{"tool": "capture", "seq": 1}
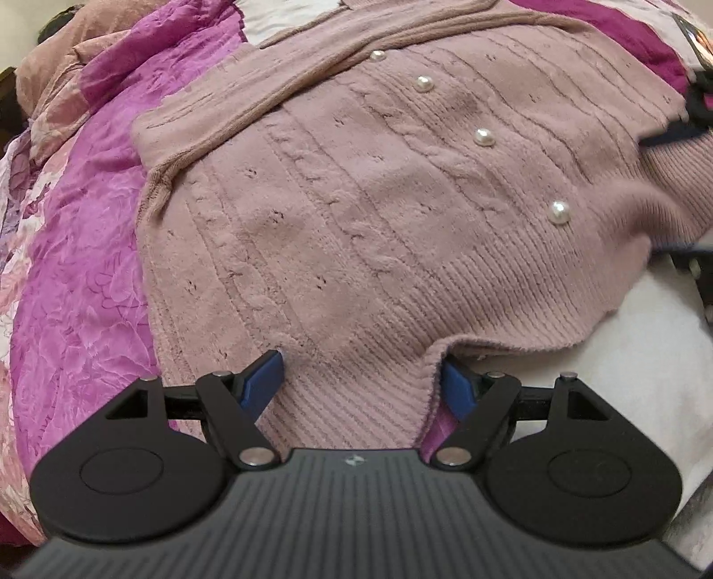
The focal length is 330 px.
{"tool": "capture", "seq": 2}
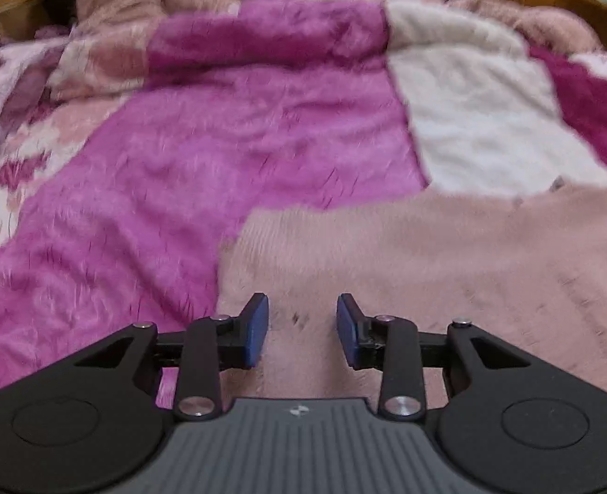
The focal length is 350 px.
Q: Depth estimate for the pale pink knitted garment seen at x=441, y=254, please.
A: 237 millimeters
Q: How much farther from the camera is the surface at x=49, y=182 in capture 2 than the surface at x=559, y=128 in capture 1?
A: 151 millimeters
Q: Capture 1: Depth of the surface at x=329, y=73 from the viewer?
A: 244 millimeters
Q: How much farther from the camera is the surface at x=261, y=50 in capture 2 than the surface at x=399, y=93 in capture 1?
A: 259 millimeters
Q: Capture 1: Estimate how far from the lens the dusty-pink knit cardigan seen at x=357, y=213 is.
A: 177 millimeters
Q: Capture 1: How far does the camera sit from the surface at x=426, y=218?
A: 169 millimeters
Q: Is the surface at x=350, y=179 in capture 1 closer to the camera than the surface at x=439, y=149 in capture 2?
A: yes
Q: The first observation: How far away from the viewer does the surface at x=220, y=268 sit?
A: 185 millimeters
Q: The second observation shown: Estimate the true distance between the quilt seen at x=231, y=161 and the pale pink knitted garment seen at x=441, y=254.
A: 211 millimeters
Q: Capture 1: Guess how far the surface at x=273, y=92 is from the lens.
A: 241 millimeters
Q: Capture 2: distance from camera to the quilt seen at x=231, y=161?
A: 326 millimeters
